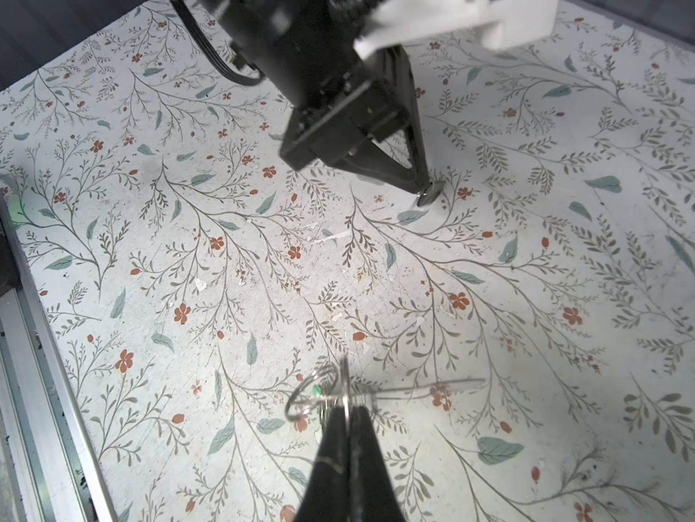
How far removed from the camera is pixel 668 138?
11.81 inches

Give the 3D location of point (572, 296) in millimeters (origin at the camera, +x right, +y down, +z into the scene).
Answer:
(193, 28, 262)

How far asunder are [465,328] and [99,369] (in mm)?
341

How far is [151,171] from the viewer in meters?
0.38

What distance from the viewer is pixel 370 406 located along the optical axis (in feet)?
0.83

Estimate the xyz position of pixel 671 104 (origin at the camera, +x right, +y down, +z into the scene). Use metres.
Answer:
(0.340, -0.154, 0.312)

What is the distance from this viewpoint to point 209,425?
26.7 centimetres

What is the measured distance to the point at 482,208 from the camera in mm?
302

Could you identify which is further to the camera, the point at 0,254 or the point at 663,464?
the point at 0,254

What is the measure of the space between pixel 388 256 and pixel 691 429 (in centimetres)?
24.7

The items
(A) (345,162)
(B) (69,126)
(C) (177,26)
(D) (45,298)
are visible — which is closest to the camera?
(A) (345,162)

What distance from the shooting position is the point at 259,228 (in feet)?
1.08

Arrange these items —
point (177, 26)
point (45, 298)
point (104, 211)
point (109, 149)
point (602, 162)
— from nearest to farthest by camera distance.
1. point (602, 162)
2. point (45, 298)
3. point (104, 211)
4. point (109, 149)
5. point (177, 26)

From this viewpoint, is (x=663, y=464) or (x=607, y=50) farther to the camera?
(x=607, y=50)

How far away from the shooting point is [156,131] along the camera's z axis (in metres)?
0.41

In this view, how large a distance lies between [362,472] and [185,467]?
0.26 meters

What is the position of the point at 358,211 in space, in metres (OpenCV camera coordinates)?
(0.012, -0.050, 0.320)

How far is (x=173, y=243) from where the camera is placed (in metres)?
0.34

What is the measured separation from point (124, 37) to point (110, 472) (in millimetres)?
585

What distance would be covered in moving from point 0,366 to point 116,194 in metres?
0.20

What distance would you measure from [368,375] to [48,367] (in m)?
0.32

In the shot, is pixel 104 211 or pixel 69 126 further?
pixel 69 126

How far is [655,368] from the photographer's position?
0.24 m
